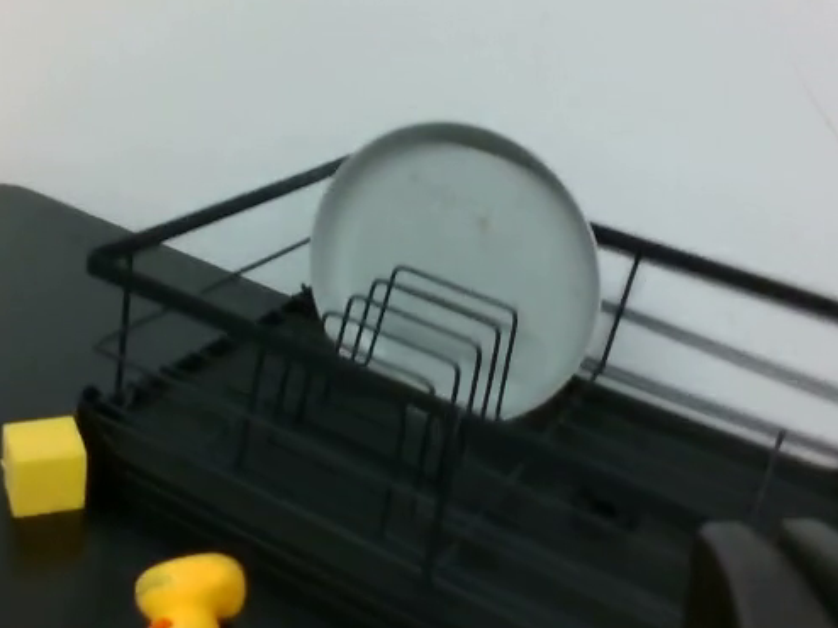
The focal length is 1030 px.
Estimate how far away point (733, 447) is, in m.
0.692
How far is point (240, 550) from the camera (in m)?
0.520
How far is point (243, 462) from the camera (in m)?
0.561
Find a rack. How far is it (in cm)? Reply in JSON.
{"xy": [516, 552], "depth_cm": 54.9}
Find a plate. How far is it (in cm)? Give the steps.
Location: (455, 274)
Endpoints: (321, 203), (596, 319)
Apparent span = √((596 − 321)² + (319 − 203)²) = 298 px
True span ≈ 18.6 cm
Distance = focal length × true span / apparent span = 1030 × 18.6 / 298 = 64.3 cm
